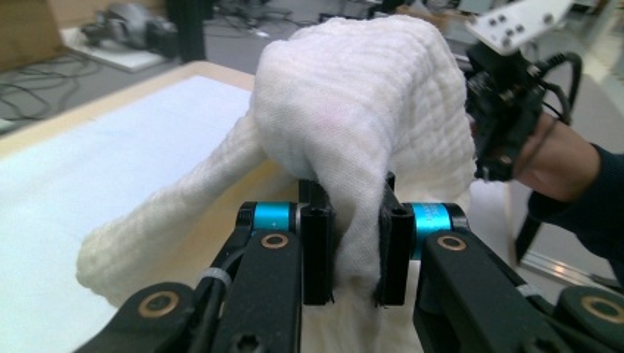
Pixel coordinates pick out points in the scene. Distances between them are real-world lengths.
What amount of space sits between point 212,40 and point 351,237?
2.94 m

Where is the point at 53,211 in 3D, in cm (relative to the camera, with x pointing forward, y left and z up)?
(28.6, 23.4, -3.1)

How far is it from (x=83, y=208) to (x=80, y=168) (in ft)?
0.21

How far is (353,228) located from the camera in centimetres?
8.5

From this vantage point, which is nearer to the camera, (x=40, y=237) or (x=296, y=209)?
(x=296, y=209)

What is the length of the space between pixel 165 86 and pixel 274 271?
0.54 m

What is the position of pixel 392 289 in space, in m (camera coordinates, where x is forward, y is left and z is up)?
(0.084, -0.021, -0.030)

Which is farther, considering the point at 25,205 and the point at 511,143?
the point at 25,205

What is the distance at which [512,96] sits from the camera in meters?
0.25

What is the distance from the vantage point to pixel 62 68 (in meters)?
1.90

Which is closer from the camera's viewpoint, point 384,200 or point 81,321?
point 384,200

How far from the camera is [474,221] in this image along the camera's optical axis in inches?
13.69

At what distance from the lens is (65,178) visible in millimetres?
320

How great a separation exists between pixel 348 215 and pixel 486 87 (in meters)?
0.23

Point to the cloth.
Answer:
(353, 111)

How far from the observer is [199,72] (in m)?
0.57

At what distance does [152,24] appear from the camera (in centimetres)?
214.8

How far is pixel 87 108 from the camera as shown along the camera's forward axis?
448 millimetres
